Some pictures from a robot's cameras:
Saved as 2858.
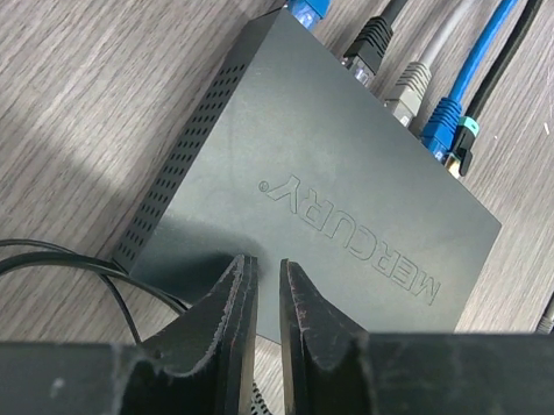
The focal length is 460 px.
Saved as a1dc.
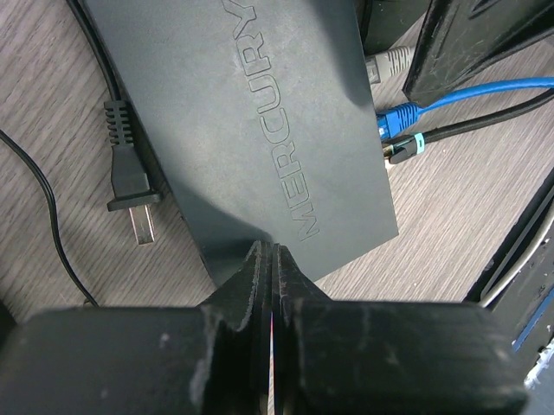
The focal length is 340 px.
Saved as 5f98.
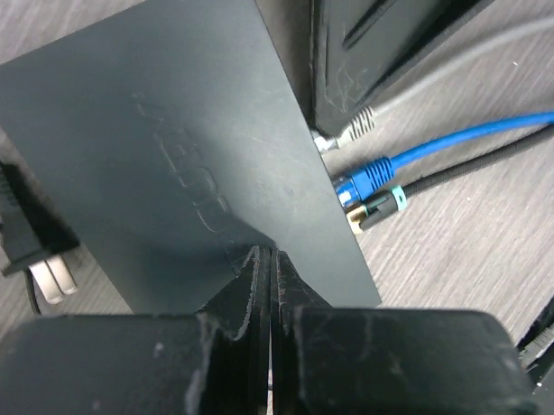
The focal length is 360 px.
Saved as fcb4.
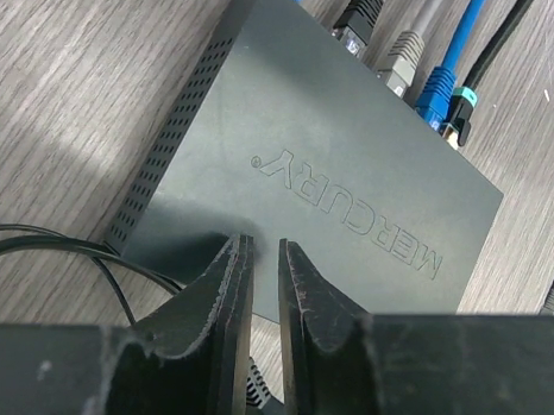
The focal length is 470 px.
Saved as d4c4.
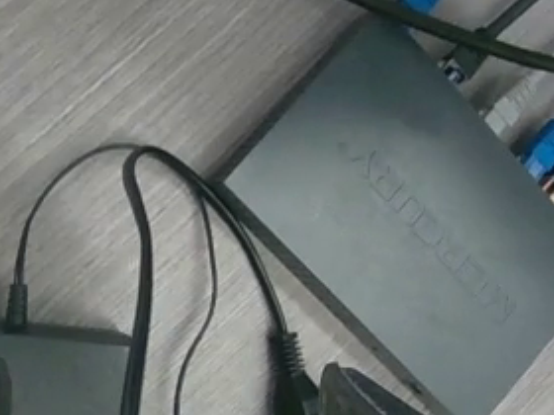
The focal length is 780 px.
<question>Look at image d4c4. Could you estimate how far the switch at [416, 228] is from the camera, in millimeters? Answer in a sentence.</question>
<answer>Seen from the camera, the switch at [416, 228] lies at a depth of 332 mm.</answer>
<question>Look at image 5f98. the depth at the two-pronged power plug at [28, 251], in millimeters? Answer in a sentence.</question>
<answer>As far as I can tell, the two-pronged power plug at [28, 251] is 141 mm from the camera.</answer>
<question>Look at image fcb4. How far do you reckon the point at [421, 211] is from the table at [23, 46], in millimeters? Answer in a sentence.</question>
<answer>The table at [23, 46] lies at a distance from the point at [421, 211] of about 159 mm.</answer>
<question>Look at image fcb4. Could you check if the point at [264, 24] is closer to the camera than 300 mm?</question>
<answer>yes</answer>
